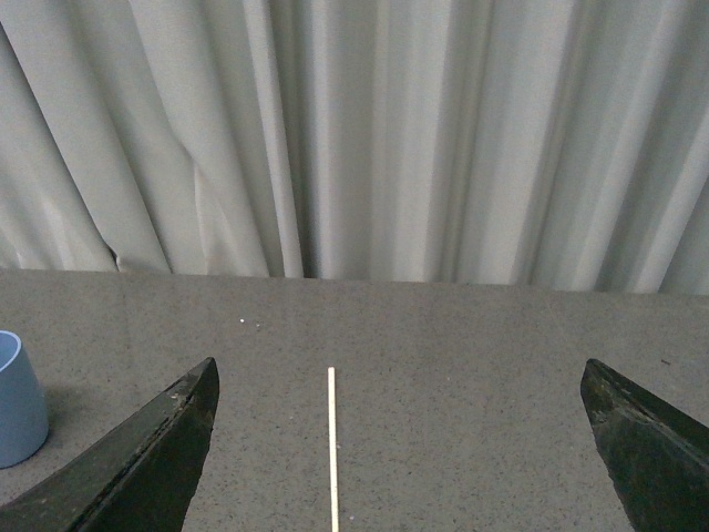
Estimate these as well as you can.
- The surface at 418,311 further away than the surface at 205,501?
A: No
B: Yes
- B
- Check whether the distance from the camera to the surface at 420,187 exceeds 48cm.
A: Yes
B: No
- A
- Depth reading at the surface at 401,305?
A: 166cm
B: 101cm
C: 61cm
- C
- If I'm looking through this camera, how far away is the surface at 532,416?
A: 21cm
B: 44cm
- B
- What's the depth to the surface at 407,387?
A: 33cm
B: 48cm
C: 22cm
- B
